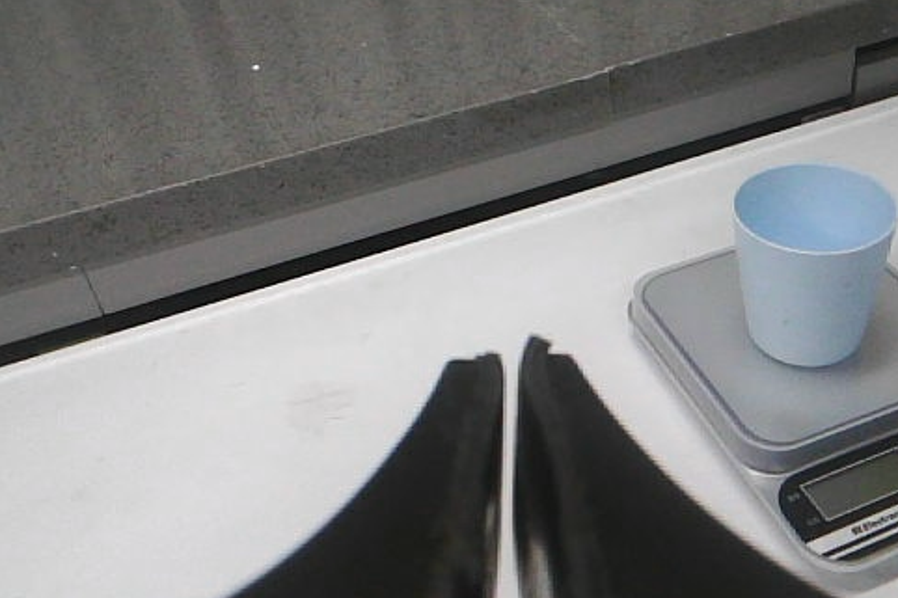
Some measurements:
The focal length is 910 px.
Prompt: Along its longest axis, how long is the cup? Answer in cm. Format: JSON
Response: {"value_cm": 10.1}

